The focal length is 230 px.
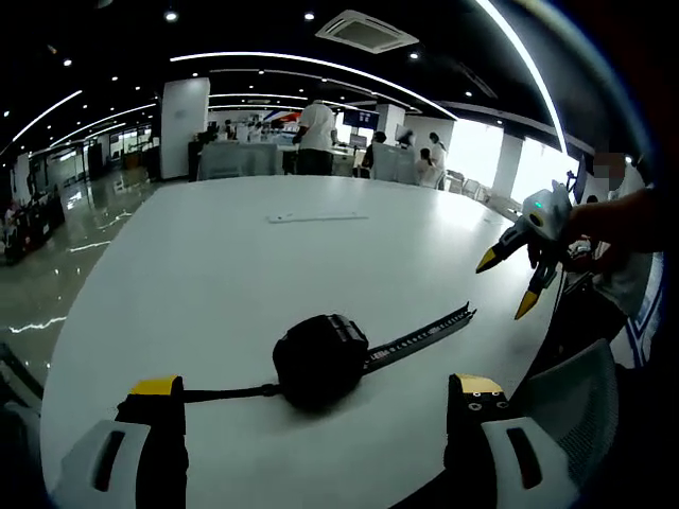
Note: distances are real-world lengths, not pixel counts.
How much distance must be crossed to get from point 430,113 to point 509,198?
11.782ft

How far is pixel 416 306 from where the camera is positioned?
0.340 meters

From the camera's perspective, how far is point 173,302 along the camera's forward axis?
0.277 metres

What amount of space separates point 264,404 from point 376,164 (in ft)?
5.217

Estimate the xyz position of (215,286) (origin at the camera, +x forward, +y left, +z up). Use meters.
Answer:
(0.323, 0.175, -0.027)

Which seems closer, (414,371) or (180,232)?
(414,371)

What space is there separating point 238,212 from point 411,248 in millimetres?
468

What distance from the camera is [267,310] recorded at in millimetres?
298

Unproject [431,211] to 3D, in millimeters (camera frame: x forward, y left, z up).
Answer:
(856, -436, 243)

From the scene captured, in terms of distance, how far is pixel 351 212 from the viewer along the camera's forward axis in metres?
0.676

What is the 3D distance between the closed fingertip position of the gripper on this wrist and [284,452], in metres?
0.117

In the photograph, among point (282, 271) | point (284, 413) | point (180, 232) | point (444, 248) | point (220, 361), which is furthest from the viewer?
point (444, 248)

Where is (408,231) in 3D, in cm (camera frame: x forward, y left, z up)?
(61.3, -23.4, 10.8)

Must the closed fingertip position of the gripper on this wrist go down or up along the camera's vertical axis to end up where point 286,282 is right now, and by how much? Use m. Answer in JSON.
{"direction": "up", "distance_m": 0.037}

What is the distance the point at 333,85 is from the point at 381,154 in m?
5.443

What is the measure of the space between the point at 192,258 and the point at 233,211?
0.253 metres

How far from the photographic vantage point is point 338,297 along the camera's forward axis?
340 millimetres

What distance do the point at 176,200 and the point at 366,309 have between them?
0.744 meters

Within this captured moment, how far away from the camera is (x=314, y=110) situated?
2.606 metres

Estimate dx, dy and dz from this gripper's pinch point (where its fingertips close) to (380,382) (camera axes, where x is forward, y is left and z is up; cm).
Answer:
(10.9, -5.5, -6.7)

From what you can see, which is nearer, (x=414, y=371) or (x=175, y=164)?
(x=414, y=371)

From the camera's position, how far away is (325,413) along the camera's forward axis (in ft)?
0.622

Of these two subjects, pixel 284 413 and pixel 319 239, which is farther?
pixel 319 239

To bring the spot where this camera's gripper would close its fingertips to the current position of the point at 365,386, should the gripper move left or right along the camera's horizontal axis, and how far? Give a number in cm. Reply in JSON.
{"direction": "right", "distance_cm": 3.7}

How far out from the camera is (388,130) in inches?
218.77

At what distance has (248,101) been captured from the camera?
16.366ft

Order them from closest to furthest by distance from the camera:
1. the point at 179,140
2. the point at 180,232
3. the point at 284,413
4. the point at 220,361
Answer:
the point at 284,413
the point at 220,361
the point at 180,232
the point at 179,140
